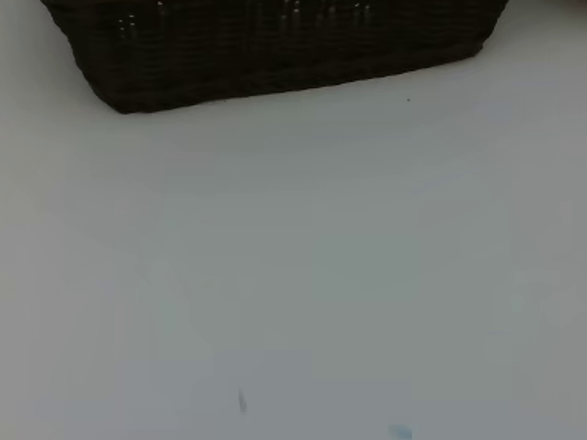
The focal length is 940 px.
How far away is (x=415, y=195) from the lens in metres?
0.511

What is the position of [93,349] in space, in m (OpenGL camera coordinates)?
(-0.093, -0.060, -0.438)

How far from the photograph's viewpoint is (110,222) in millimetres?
489

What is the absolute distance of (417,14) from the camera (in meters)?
0.532

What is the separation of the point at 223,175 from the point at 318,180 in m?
0.051

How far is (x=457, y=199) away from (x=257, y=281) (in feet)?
0.403

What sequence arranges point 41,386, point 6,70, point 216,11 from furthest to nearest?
point 6,70, point 216,11, point 41,386

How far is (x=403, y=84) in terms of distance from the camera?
0.569m

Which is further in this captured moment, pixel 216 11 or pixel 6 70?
pixel 6 70

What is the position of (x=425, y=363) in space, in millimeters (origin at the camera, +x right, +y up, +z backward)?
(62, -68, -441)

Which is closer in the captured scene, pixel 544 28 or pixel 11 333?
pixel 11 333

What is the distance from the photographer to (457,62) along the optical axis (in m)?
0.584

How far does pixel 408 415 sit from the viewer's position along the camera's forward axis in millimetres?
421

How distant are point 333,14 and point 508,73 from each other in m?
0.130

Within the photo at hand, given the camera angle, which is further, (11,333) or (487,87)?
(487,87)

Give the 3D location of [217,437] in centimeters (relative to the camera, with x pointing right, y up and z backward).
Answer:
(-3.4, -9.6, -41.1)

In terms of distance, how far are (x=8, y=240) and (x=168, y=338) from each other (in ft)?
0.328

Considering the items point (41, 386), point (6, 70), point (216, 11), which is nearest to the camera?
point (41, 386)

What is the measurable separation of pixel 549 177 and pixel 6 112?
304 mm

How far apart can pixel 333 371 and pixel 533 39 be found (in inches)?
11.13

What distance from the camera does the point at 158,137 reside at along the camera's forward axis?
0.530 metres

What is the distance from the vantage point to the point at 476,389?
0.432m

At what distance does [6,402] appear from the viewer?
41.8 centimetres
